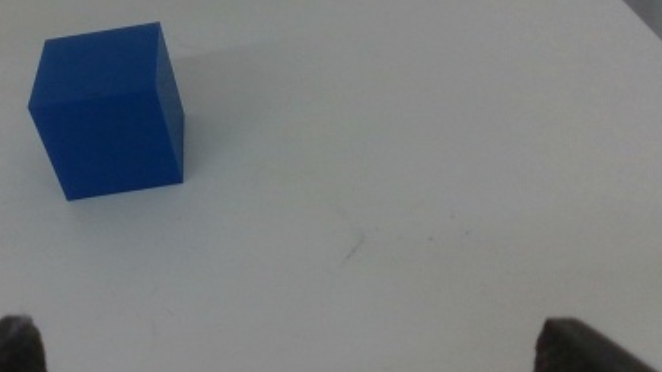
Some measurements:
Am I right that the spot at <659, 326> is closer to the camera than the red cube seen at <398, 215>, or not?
I can't see the red cube here.
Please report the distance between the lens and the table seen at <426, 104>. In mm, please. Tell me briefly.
The table seen at <426, 104> has a depth from the camera of 367 millimetres.
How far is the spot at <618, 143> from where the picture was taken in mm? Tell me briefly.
In this image, the depth of the spot at <618, 143> is roughly 336 millimetres.
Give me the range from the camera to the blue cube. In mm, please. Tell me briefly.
The distance between the lens and the blue cube is 307 millimetres.
